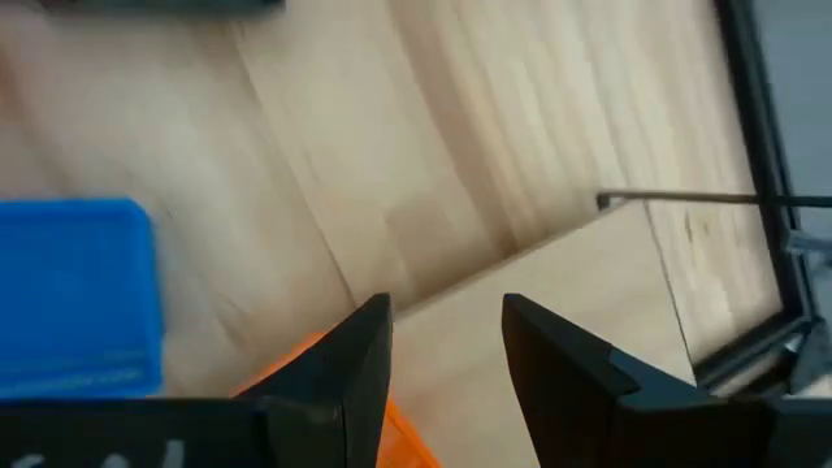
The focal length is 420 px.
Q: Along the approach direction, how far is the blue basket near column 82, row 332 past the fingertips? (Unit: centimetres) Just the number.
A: 14.8
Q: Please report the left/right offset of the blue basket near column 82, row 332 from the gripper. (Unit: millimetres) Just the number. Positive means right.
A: -237
